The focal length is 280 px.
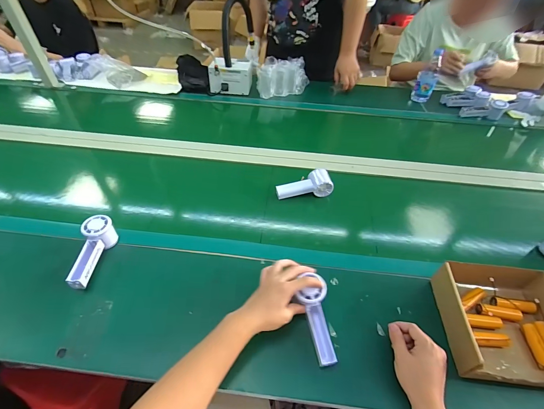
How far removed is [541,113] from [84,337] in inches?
67.37

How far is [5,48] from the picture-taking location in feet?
4.79

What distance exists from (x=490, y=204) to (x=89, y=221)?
1.63 m

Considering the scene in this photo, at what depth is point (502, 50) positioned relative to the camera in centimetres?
142.3

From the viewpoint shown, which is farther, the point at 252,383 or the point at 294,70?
the point at 294,70

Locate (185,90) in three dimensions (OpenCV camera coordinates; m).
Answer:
(-0.374, -0.492, 1.225)

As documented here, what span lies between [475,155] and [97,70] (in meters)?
1.85

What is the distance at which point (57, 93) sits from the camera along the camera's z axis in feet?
4.26

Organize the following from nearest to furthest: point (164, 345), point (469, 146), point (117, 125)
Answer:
point (164, 345) < point (469, 146) < point (117, 125)

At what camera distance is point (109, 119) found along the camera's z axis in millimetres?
1722

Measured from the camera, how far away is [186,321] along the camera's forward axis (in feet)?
1.95

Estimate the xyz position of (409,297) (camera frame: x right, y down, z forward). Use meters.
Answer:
(0.277, 0.188, 0.568)

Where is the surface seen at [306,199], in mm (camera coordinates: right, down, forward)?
(100, -13, 807)

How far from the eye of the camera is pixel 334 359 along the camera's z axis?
464 millimetres

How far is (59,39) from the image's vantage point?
1.60 m

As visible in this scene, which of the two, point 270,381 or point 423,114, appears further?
point 423,114

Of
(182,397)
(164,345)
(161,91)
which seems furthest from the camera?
(161,91)

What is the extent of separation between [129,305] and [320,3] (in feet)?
4.25

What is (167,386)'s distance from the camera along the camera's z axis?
0.40 m

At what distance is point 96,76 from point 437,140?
170.0cm

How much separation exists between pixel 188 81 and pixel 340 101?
0.69 m

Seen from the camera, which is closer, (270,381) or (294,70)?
(270,381)

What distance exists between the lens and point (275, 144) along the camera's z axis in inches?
70.83
